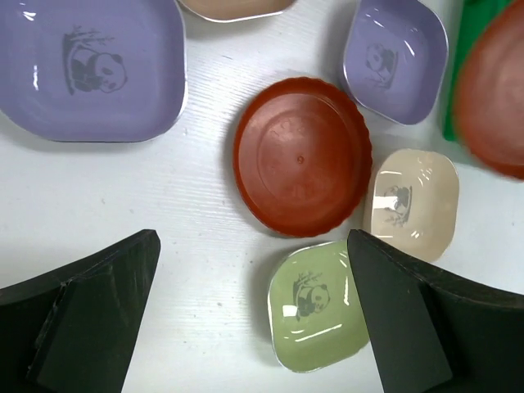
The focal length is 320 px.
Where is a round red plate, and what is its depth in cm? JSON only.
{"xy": [303, 151], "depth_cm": 36.2}
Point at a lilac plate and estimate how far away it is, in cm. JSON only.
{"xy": [395, 55], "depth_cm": 40.0}
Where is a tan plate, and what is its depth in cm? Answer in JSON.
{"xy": [235, 14], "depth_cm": 31.3}
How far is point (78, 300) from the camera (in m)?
0.086
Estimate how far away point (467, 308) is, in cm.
6.5
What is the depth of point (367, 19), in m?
0.379
